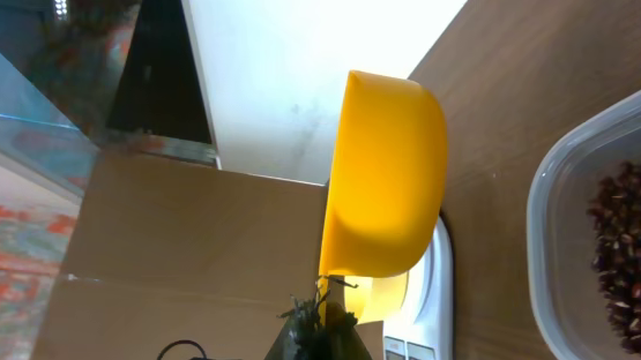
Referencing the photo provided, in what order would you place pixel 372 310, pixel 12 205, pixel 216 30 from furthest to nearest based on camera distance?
pixel 12 205, pixel 216 30, pixel 372 310

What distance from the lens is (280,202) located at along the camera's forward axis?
127.0 centimetres

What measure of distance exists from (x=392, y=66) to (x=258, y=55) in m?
0.229

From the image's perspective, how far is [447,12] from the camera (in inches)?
19.66

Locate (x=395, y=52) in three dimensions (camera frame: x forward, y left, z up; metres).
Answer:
(0.592, -0.119, 0.202)

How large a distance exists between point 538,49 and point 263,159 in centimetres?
89.4

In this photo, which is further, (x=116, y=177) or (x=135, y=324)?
(x=116, y=177)

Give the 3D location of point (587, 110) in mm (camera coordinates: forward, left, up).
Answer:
(264, -191, 50)

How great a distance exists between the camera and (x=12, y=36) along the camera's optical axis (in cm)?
121.5

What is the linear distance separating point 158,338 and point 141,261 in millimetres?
236

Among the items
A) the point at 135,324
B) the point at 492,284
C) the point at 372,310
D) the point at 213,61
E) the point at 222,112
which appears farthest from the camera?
the point at 135,324

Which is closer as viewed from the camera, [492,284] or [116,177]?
[492,284]

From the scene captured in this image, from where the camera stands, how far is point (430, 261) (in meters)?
0.393

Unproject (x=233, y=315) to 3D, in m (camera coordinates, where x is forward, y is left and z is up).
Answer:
(1.145, 0.264, -0.415)

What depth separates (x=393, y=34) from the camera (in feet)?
1.813

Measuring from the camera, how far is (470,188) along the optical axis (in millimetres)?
397

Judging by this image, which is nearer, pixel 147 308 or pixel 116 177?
pixel 147 308

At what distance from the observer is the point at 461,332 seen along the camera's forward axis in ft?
1.200

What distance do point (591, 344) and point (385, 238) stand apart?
13.4 centimetres

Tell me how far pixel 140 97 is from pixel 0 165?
44.10 inches

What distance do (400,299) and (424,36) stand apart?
376 mm

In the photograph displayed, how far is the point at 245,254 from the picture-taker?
47.41 inches

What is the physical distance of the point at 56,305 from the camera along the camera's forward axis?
107.6 cm
